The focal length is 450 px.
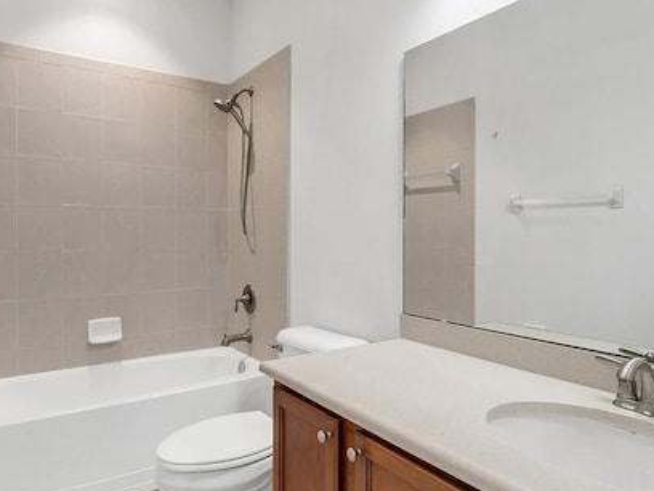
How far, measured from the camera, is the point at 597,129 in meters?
1.15

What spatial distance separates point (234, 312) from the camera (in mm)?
3022

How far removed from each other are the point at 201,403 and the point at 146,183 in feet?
4.47

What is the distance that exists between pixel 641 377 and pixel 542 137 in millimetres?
668

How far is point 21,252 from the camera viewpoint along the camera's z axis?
8.30 ft

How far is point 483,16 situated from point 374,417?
1240 mm

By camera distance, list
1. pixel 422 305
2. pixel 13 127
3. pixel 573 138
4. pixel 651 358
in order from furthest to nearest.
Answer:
pixel 13 127 > pixel 422 305 > pixel 573 138 > pixel 651 358

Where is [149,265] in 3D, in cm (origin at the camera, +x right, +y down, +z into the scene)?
(-110, 12, 288)

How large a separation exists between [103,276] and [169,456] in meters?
1.44

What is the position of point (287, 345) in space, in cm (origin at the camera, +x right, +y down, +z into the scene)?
(-17, 45, 208)

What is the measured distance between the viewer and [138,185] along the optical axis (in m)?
2.82

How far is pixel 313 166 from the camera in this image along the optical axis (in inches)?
88.2

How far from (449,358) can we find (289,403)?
1.65ft

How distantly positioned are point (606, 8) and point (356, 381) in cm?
114

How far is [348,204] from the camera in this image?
79.0 inches

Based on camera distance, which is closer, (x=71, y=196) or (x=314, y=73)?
(x=314, y=73)

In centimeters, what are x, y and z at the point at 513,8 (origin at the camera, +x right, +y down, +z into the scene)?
(56, -71, 131)

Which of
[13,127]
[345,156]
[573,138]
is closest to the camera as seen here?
[573,138]

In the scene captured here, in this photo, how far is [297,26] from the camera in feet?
7.70

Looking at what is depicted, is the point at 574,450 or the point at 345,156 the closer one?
the point at 574,450

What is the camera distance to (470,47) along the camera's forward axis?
56.9 inches

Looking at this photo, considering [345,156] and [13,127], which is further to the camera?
[13,127]

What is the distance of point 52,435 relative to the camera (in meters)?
2.09
